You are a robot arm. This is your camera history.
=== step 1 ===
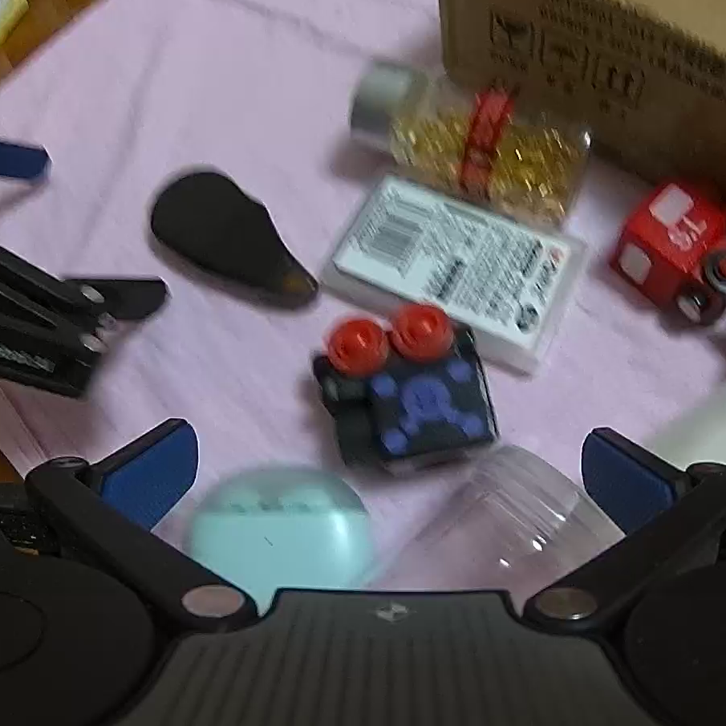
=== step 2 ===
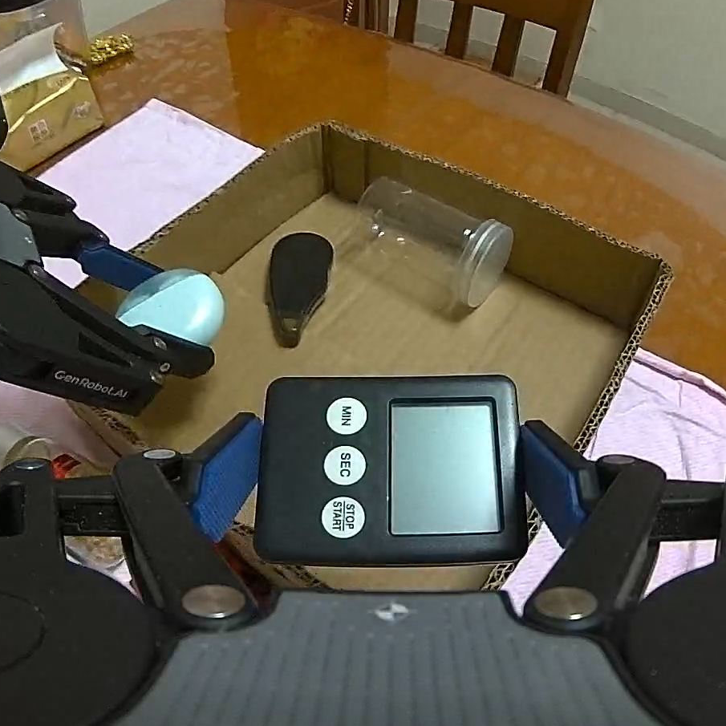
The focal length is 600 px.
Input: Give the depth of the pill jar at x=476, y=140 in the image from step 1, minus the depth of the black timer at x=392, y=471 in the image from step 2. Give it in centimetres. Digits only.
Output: 8.6
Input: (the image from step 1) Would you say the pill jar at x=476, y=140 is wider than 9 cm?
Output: no
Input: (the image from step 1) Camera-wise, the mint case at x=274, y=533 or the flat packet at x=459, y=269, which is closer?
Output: mint case
